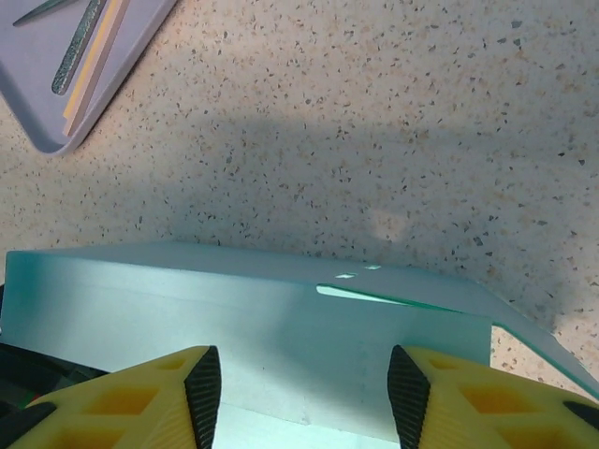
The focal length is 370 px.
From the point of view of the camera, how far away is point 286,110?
0.222m

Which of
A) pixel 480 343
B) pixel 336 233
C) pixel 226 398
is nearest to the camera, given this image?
pixel 480 343

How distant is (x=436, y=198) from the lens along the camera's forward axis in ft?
0.612

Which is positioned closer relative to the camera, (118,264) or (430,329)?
(430,329)

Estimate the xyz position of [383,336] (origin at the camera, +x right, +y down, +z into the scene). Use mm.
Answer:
(23, 30, 103)

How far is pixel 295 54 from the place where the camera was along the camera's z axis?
221mm

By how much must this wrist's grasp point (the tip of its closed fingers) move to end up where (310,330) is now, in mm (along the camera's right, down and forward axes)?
(1, -4, 18)

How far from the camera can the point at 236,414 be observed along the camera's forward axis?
0.229 metres

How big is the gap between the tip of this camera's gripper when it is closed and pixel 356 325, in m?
0.021

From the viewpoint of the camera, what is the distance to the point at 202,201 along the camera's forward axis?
246 mm

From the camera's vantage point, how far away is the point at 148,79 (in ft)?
0.879

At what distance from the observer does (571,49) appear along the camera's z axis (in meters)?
0.165

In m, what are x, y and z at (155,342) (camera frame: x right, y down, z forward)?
(-0.051, 0.040, 0.129)

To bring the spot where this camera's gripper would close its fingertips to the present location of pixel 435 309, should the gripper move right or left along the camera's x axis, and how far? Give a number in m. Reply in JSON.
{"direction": "right", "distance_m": 0.035}

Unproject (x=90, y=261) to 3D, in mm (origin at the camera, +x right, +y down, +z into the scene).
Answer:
(-80, 13, 137)

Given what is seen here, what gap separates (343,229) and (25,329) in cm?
15.3

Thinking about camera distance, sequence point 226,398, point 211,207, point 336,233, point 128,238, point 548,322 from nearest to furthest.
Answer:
point 226,398, point 548,322, point 336,233, point 211,207, point 128,238

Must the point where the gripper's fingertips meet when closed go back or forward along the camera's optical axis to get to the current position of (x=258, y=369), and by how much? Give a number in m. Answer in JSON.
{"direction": "forward", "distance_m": 0.022}

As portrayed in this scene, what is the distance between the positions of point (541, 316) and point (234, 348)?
0.141 meters

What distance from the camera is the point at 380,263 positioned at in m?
0.197

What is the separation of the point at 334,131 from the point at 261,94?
56mm

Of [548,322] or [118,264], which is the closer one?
[118,264]

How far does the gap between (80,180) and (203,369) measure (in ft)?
0.910

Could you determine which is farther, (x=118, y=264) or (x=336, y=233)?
(x=336, y=233)

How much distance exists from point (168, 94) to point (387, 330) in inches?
9.14

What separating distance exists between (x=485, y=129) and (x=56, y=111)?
32.4 cm

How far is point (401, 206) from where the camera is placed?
19.4 cm
